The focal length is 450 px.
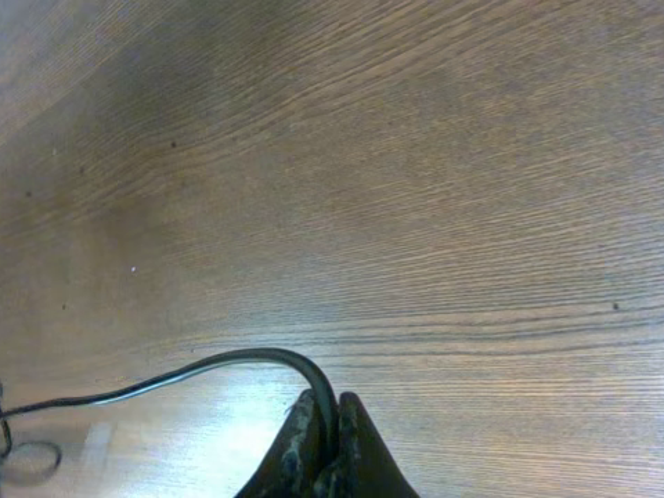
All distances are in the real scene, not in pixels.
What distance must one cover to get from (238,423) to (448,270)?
255 millimetres

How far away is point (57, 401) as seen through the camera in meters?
0.58

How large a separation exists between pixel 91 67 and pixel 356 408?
1.266ft

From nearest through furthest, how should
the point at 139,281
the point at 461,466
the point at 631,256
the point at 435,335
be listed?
the point at 631,256 → the point at 435,335 → the point at 461,466 → the point at 139,281

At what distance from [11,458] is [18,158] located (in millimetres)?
546

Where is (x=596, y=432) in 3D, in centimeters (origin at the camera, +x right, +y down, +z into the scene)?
(15.1, 10.4, 25.3)

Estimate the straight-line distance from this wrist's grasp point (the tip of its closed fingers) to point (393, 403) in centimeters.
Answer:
23.7

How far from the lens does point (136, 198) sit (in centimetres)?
38.3

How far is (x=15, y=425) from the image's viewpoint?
0.67 meters

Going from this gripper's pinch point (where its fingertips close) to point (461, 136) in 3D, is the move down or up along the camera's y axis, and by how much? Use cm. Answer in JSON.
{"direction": "up", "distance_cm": 9.5}

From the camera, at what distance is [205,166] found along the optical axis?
1.097 feet

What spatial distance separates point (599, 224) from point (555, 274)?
0.111 ft

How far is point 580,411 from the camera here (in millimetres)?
254

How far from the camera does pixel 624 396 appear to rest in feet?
0.79

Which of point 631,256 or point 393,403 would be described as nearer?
point 631,256

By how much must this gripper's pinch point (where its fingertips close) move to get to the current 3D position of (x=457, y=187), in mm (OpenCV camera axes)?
(69, -69, 155)

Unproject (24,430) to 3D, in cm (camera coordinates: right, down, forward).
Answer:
(-45.5, 26.9, 66.1)

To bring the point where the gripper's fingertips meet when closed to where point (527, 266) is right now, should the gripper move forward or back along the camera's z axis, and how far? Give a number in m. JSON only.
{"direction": "forward", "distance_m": 0.149}

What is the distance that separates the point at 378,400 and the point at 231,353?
0.442ft

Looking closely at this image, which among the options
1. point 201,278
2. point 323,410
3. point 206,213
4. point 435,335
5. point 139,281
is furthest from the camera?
point 139,281

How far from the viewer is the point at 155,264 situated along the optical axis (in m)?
0.40

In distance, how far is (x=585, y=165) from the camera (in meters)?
0.22

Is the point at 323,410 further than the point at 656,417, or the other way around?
the point at 656,417

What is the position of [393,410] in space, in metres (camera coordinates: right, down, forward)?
(0.044, 0.114, 0.318)

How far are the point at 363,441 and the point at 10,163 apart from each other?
1.750 feet

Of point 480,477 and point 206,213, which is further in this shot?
point 206,213

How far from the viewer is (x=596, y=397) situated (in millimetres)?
247
